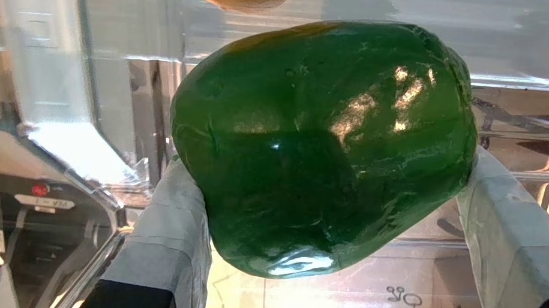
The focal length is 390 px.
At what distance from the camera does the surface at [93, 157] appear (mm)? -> 176
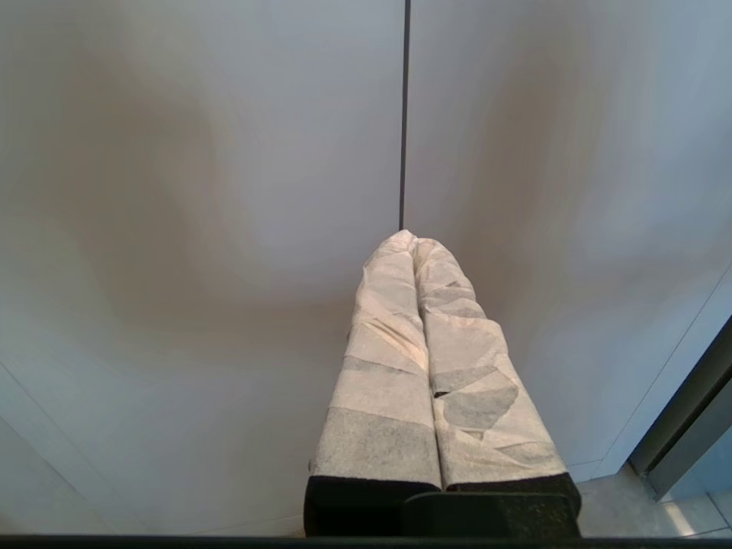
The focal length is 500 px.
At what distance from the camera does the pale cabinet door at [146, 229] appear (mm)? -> 466
